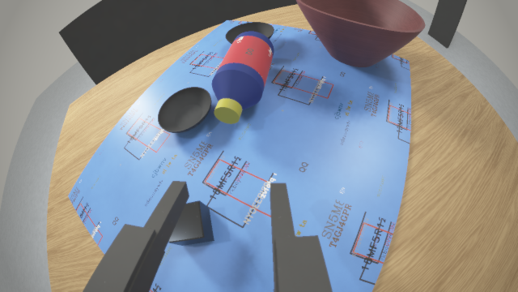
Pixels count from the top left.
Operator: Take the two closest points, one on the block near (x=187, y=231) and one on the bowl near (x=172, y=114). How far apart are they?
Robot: 0.096 metres
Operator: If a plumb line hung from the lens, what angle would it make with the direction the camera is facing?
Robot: 32 degrees
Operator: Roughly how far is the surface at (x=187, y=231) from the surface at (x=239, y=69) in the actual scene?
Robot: 0.178 metres
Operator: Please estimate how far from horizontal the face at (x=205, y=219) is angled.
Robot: 89 degrees
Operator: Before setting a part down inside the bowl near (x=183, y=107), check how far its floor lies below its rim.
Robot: 0.019 metres
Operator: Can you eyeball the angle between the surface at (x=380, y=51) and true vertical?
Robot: 30 degrees
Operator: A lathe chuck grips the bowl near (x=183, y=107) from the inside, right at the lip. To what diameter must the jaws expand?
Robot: 0.079 metres
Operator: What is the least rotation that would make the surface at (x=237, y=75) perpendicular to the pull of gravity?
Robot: 39 degrees
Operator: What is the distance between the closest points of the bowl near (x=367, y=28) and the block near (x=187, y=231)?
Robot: 0.252 metres
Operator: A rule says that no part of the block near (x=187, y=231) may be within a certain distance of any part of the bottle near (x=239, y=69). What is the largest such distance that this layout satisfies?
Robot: 0.098 metres
